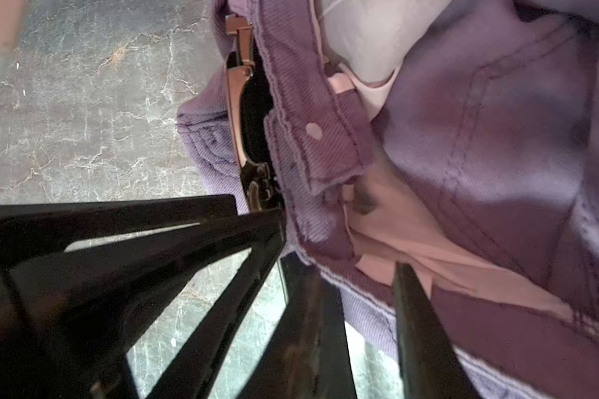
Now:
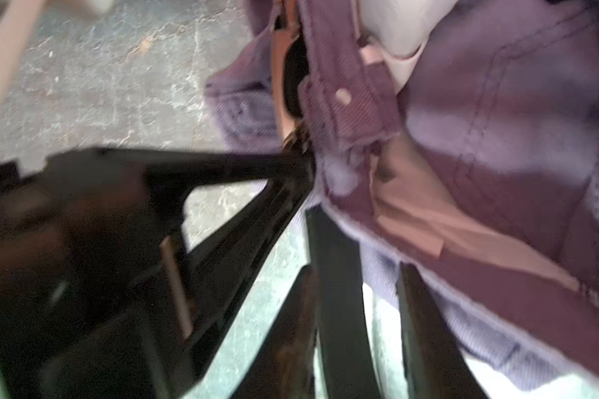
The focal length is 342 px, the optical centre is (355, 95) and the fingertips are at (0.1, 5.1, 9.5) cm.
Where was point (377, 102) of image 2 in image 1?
[350, 134]
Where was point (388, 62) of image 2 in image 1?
[360, 89]
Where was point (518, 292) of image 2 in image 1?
[513, 332]
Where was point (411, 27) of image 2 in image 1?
[384, 54]
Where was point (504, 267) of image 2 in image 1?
[497, 303]
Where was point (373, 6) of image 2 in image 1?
[341, 34]
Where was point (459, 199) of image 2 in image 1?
[445, 226]
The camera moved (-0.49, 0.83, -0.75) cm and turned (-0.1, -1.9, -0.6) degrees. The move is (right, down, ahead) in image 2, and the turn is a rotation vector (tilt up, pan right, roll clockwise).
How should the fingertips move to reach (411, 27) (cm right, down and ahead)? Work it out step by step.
In image 1: (384, 54)
Lens distortion: small, but non-square pixels can throw off triangulation
Depth by eye ≈ 16.5 cm
Right of the camera ≈ 2.7 cm
Down from the camera ≈ -3.1 cm
Offset = (right, down, depth) - fingertips = (2.7, -3.1, 16.5) - (0.1, 5.1, 9.5) = (2.6, -8.2, 7.0) cm
Between the fingers? no
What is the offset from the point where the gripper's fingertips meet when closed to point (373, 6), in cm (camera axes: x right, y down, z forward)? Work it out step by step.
In image 1: (341, 34)
Lens distortion: small, but non-square pixels can throw off triangulation
Depth by eye ≈ 16.7 cm
Right of the camera ≈ 0.9 cm
Down from the camera ≈ -4.0 cm
Offset = (right, down, depth) - fingertips = (0.9, -4.0, 16.7) - (0.1, 5.1, 9.5) = (0.8, -9.1, 7.2) cm
Between the fingers? no
